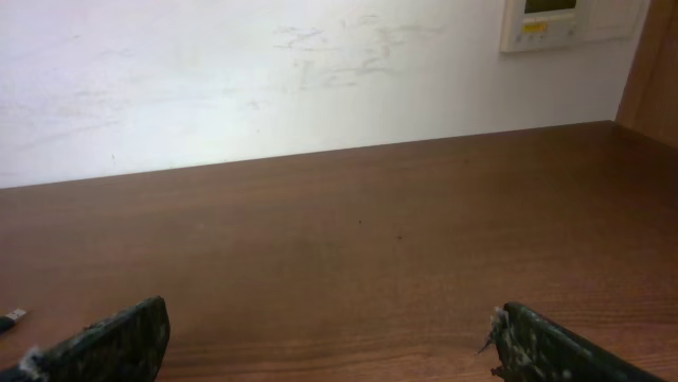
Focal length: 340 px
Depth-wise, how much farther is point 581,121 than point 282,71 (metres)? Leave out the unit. 0.084
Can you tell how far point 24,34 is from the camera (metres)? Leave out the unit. 0.500
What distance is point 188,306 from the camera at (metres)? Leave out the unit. 0.331
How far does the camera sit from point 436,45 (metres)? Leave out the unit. 0.552
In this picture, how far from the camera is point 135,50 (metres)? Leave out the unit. 0.522
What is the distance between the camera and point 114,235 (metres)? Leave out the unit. 0.451
